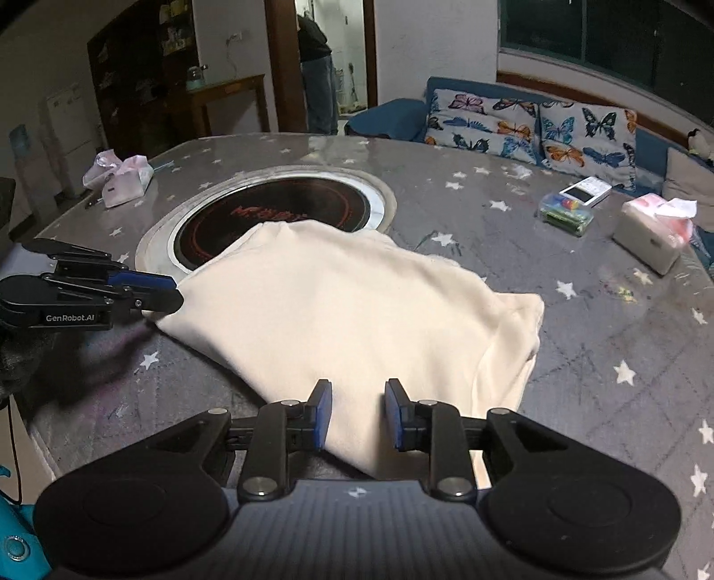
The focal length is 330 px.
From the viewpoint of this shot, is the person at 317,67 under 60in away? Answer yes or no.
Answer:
no
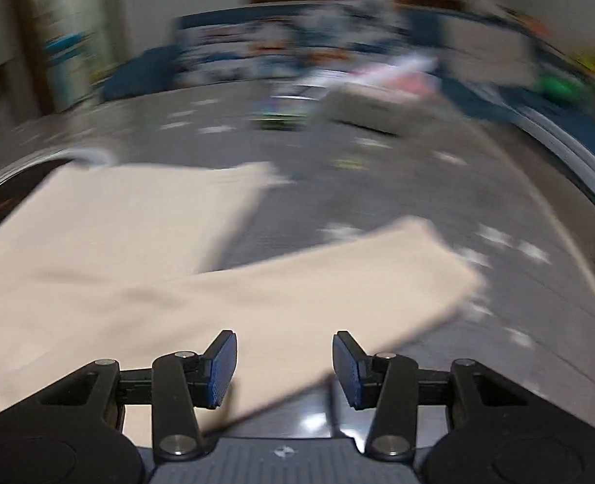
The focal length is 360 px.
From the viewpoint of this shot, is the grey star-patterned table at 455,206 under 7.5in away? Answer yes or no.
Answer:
no
